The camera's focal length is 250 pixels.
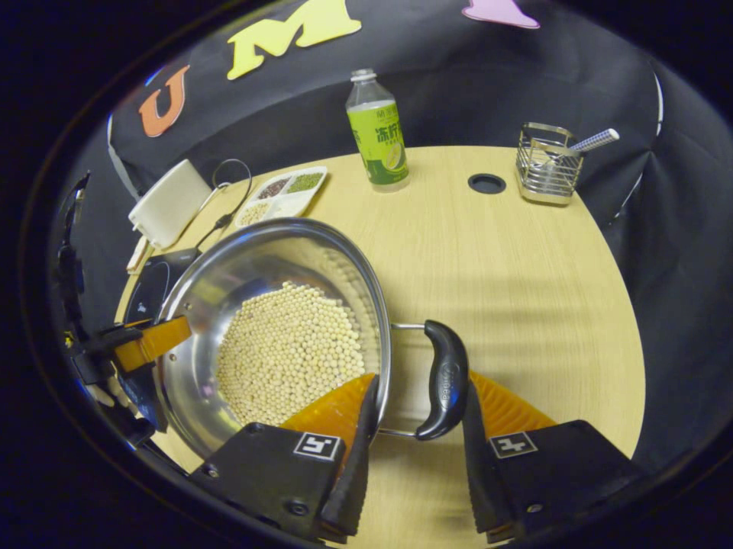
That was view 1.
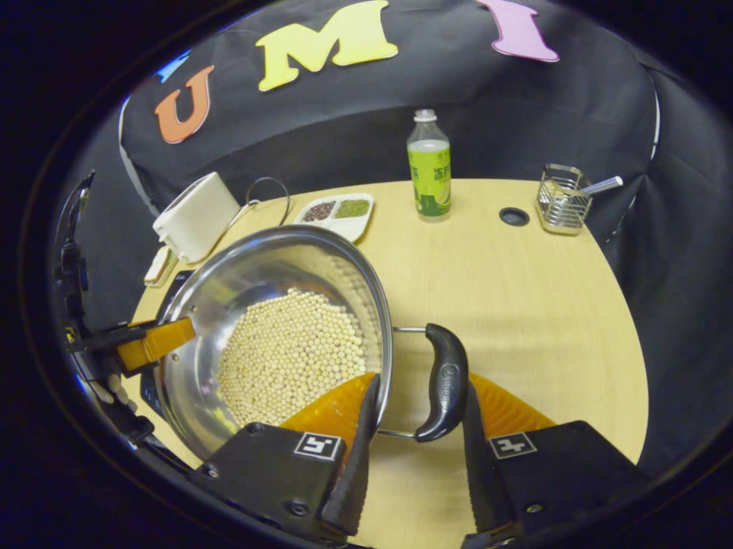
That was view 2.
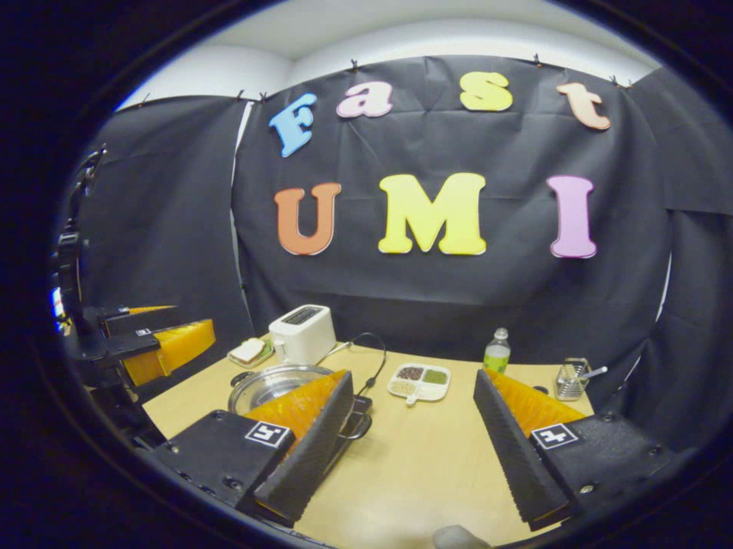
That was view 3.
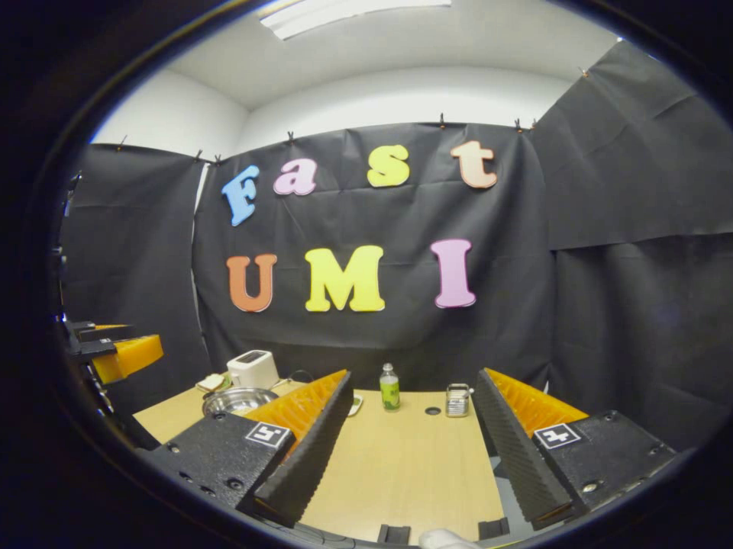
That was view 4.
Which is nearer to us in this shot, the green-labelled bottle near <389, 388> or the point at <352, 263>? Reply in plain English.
The green-labelled bottle near <389, 388> is closest.
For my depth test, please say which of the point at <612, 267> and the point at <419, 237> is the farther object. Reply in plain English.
The point at <419, 237>.
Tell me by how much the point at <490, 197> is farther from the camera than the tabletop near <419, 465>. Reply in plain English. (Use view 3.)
35.2 cm, approximately.
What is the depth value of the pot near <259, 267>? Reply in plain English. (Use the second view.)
Roughly 25.5 cm.
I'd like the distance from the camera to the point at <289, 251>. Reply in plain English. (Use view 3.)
Estimated at 97.3 cm.
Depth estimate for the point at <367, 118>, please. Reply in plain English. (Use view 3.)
Close to 80.1 cm.
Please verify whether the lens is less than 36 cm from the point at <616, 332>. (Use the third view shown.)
No
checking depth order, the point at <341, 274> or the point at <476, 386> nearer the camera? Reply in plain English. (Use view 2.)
The point at <476, 386> is closer to the camera.
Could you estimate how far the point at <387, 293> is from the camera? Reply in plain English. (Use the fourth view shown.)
That's 103.4 cm.
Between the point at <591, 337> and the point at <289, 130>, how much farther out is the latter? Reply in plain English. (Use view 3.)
It's 30.5 cm deeper.
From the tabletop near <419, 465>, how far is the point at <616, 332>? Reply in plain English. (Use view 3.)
Just about 86.3 cm.
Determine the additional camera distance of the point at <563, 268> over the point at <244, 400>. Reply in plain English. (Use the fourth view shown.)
by 12.0 cm
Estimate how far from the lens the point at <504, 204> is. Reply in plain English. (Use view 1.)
28.0 cm, roughly.
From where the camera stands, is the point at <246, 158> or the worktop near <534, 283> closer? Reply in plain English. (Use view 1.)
The worktop near <534, 283> is nearer the lens.
